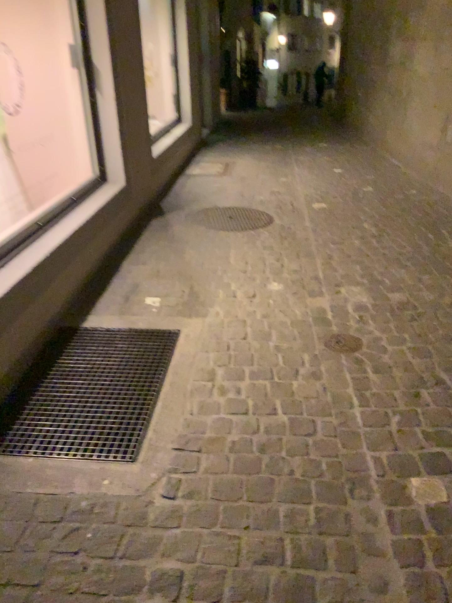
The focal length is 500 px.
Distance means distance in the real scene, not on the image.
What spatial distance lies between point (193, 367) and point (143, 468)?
61 cm

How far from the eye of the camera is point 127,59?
373 cm

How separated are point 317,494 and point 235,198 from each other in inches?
131

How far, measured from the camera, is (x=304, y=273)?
3115 millimetres

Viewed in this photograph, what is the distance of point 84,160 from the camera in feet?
12.4

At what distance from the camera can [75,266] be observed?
2930 millimetres

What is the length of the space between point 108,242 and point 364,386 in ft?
6.85

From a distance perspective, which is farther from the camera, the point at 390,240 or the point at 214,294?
the point at 390,240

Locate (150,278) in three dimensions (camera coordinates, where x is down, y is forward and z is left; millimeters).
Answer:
(-105, 3090, 460)

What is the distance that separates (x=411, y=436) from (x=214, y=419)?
732 mm

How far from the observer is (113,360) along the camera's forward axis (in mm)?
2309

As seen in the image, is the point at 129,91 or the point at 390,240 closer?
the point at 390,240

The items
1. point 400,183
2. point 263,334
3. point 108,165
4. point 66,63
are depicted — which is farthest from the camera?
point 400,183

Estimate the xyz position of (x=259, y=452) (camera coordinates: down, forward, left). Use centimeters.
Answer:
(56, 178, -12)

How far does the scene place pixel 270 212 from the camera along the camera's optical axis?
419cm

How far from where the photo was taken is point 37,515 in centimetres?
155

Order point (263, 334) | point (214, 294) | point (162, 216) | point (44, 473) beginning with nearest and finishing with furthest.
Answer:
point (44, 473)
point (263, 334)
point (214, 294)
point (162, 216)

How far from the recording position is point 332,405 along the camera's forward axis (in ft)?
6.54

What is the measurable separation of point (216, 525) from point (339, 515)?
1.23 ft

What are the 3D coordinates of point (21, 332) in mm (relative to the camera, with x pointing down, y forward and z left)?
(171, 2299, 938)

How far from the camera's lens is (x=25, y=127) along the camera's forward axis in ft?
11.8

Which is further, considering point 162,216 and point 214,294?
point 162,216

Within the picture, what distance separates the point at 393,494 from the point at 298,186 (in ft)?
12.1
